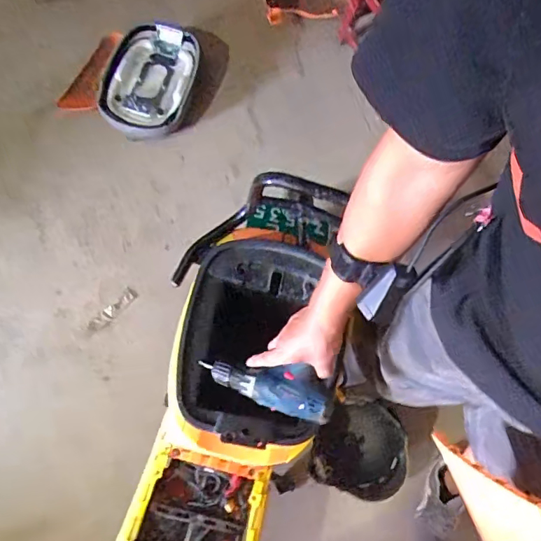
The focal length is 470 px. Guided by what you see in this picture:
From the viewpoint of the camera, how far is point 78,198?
4.793ft

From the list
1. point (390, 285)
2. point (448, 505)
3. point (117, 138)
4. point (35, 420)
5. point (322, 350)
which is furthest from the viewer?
point (117, 138)

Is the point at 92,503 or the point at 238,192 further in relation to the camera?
the point at 238,192

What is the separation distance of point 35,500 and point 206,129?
1.207 meters

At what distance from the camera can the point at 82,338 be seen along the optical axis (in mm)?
1350

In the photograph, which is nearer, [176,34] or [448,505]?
[448,505]

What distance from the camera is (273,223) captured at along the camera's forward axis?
2.954 feet

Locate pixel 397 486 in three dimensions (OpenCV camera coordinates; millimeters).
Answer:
(315, 536, 1155)

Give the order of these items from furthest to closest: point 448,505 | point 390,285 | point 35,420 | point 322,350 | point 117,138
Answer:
point 117,138 → point 35,420 → point 448,505 → point 322,350 → point 390,285

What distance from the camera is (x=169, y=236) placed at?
1.520m

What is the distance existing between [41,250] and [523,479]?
1332mm

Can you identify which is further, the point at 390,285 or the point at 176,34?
the point at 176,34

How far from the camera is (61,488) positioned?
1329 millimetres

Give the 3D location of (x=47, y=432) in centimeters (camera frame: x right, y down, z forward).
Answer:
(-62.8, 45.7, 133.9)

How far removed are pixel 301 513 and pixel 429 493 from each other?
1.137 ft

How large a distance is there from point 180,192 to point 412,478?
1.097 m

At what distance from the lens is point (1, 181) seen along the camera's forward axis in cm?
140.9

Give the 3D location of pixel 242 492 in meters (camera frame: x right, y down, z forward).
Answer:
(-0.062, 0.495, 1.043)

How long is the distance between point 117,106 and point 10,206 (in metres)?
0.468

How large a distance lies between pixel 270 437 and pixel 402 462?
59.5 cm

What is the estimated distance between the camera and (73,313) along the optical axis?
1.371 metres

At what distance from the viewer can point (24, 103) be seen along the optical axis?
4.774ft

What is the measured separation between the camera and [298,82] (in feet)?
5.058
